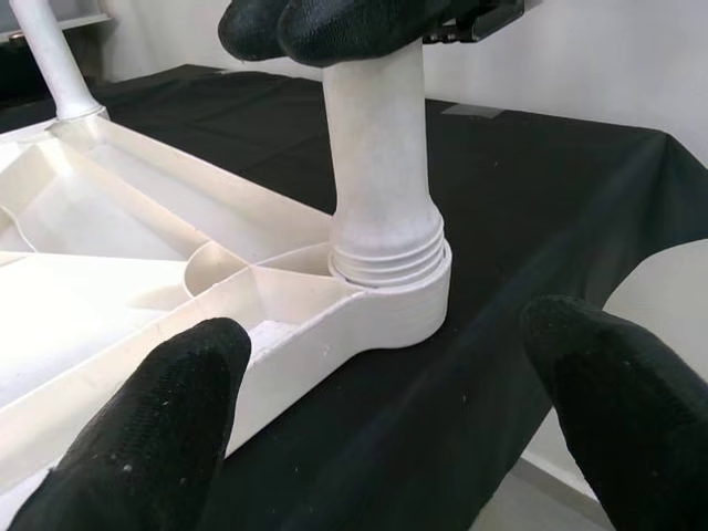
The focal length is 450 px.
<question>From the camera, how far is pixel (211, 325) in millimetres? Digits only.</question>
<answer>94</answer>
<question>Which of these is closer to the viewer: pixel (27, 302) or pixel (166, 238)?</question>
<answer>pixel (27, 302)</answer>
<question>How far is pixel (58, 83) from where the picture was taken in millimetres? Digits only.</question>
<answer>494</answer>
<question>Compare the depth of pixel (209, 436) and pixel (313, 443); which is closer to the camera?</question>
<answer>pixel (209, 436)</answer>
<question>I need the actual distance from pixel (58, 83) to pixel (166, 238), not the on-screen one. (in millimetres) Digits only.</question>
<answer>337</answer>
<question>How far is pixel (117, 309) from me, looking through this camera in millimetres? Digits only.</question>
<answer>246</answer>
